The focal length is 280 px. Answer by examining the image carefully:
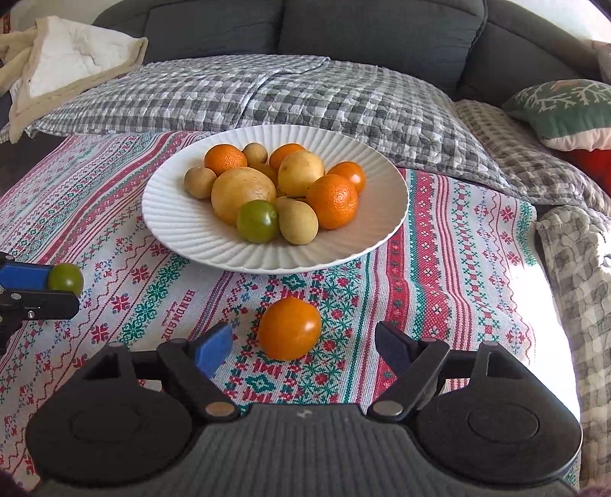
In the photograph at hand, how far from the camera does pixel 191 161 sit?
0.794ft

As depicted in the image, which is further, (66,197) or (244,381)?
(66,197)

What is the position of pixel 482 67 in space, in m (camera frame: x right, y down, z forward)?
(0.483, -0.518, 0.519)

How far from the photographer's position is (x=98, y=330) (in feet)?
0.503

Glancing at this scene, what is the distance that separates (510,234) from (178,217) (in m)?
0.310

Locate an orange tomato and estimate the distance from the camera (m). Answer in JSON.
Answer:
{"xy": [289, 328], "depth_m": 0.143}

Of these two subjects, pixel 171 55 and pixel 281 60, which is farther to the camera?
pixel 171 55

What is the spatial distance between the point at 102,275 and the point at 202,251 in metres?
0.098

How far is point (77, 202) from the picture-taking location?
0.248m

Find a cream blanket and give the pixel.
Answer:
[65, 65]

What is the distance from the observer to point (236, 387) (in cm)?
14.0

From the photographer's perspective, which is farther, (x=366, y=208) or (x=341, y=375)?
(x=366, y=208)

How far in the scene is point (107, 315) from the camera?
0.163 meters

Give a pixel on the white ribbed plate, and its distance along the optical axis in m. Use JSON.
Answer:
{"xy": [183, 225], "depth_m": 0.186}

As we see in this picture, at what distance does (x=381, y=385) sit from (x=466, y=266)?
0.416 feet

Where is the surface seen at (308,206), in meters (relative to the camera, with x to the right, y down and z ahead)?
(0.004, -0.034, 0.179)

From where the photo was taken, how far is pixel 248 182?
0.649 ft

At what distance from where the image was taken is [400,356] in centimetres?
10.2

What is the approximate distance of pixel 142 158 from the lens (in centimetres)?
30.8

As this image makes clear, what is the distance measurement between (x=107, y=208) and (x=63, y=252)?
64mm

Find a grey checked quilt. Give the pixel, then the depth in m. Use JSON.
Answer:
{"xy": [305, 95], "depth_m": 0.341}

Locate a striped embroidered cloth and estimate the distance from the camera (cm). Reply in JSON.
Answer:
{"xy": [450, 244], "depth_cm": 22.1}
